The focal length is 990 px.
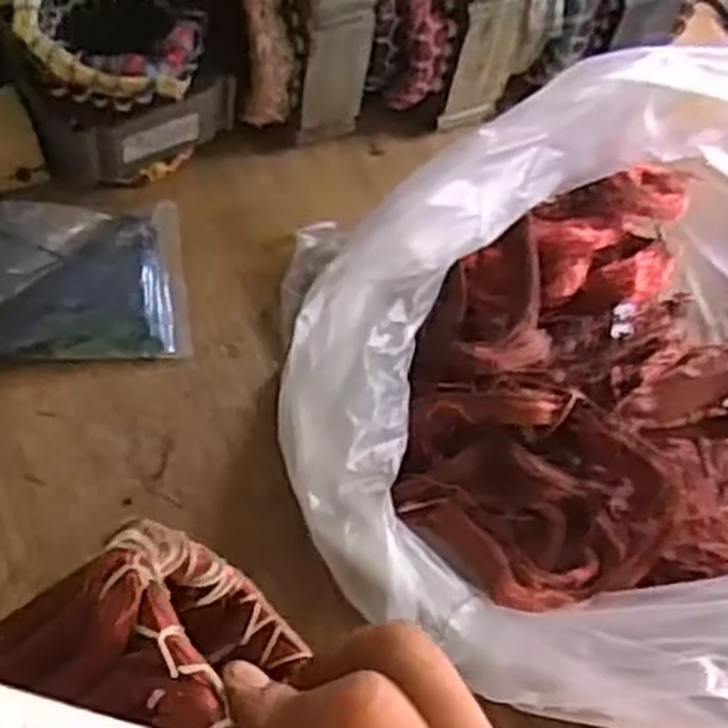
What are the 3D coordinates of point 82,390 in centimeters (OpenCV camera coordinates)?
(-14.4, 1.3, 49.5)

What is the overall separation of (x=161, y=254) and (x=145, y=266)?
0.014 meters

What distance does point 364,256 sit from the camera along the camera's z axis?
1.272ft

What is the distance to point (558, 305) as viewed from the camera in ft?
1.463

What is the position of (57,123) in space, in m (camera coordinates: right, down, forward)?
(-0.164, -0.127, 0.534)

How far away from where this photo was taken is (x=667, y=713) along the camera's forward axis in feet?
1.152

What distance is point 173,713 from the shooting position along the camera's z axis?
0.203 meters

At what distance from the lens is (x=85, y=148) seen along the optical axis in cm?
52.5

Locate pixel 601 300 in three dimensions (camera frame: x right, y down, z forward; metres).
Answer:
(0.097, -0.023, 0.450)

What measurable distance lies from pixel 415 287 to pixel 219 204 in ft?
0.695

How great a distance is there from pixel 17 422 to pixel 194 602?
23.0cm

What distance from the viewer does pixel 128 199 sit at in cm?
55.8

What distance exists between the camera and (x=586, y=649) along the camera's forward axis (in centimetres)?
33.2

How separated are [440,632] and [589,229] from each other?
189 mm

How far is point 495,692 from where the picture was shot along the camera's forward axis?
0.345 meters

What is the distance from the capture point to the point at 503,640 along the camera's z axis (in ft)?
1.168
